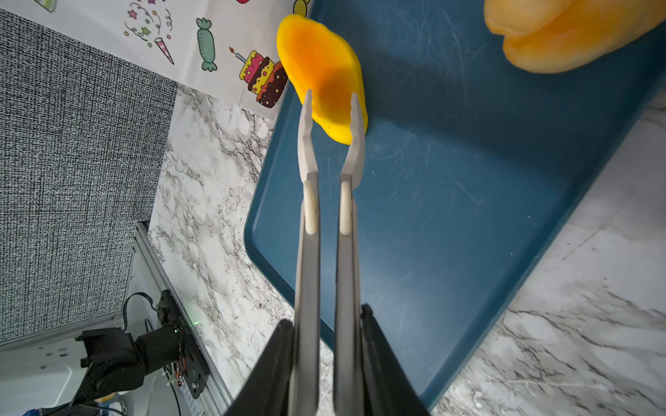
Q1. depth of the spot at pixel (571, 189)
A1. 15 cm.

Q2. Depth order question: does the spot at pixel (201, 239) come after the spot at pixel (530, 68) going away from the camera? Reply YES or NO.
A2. YES.

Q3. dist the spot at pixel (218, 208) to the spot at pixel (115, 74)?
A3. 35 cm.

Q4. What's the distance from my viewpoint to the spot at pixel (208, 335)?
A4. 41 cm.

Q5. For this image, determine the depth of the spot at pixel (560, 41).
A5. 13 cm.

